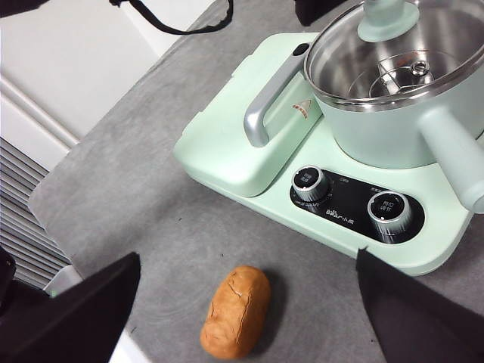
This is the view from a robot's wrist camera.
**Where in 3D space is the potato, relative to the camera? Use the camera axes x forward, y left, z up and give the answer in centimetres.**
(31.6, 1.6, -14.1)

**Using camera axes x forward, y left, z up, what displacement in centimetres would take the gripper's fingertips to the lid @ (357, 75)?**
(21.3, -10.6, 13.3)

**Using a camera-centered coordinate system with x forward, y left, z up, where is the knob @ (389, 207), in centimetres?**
(28.6, -11.8, -2.3)

